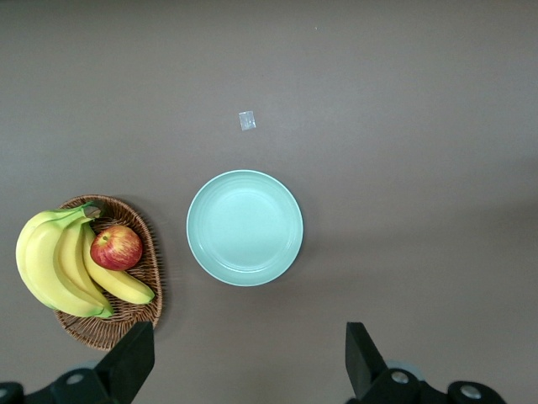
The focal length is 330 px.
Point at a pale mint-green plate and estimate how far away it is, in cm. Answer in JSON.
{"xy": [244, 227], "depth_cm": 56.5}
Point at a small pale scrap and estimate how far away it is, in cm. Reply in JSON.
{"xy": [247, 119], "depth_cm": 55.2}
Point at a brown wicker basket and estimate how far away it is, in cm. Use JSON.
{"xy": [147, 252], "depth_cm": 56.7}
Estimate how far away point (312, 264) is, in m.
0.569
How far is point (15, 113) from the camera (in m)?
0.581
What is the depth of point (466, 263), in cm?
54.9
